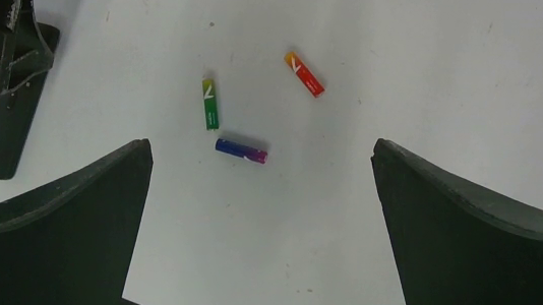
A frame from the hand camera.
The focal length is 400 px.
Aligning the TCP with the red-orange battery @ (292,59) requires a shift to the right.
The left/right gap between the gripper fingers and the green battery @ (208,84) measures 5 cm left.
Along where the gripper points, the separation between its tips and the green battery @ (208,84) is 14 cm.
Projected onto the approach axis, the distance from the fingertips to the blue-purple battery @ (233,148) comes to 10 cm.
